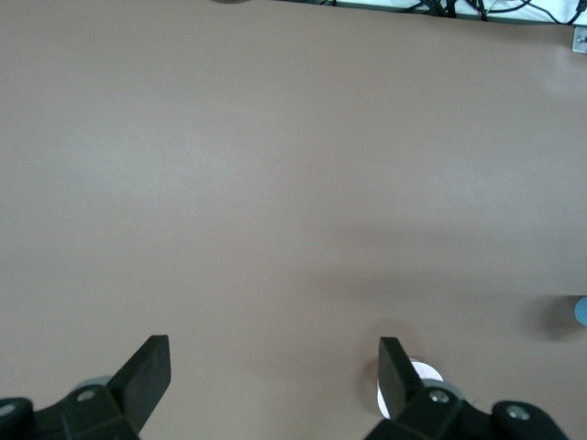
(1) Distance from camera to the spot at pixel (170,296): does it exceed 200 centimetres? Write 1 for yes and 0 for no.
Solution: 0
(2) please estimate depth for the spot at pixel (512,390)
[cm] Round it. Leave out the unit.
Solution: 66
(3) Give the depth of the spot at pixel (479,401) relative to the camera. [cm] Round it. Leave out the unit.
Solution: 66
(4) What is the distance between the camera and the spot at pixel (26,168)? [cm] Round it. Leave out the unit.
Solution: 60
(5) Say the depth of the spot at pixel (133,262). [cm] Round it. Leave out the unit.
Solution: 62
